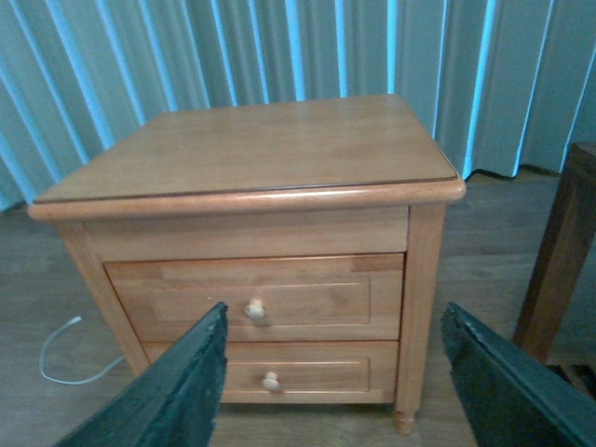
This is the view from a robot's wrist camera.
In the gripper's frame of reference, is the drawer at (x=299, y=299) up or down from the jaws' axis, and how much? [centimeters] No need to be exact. down by 24 centimeters
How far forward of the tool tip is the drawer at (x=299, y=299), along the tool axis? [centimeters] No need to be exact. 29 centimeters
